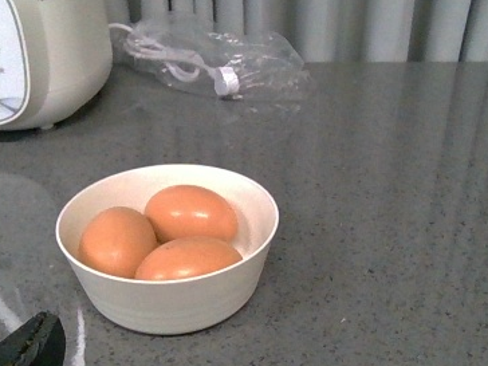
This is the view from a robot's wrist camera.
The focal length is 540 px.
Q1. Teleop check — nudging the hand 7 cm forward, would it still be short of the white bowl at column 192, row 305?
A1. yes

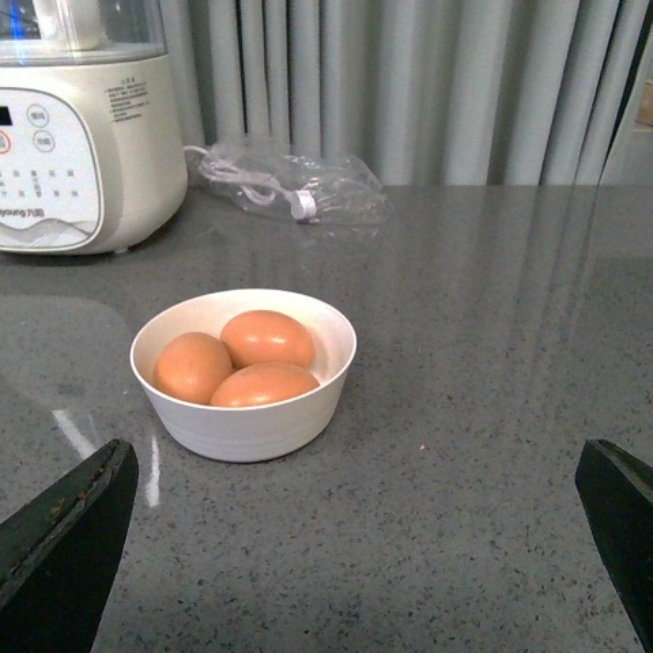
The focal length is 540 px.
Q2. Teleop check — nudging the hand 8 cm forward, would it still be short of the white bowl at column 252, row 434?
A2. yes

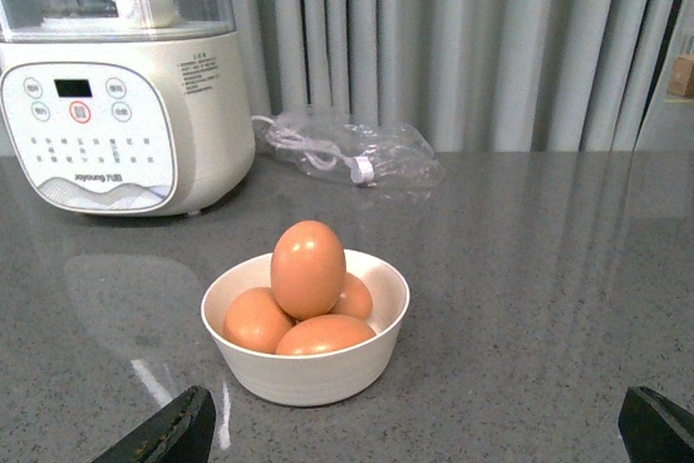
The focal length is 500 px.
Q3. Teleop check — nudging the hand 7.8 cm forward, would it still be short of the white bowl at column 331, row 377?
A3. yes

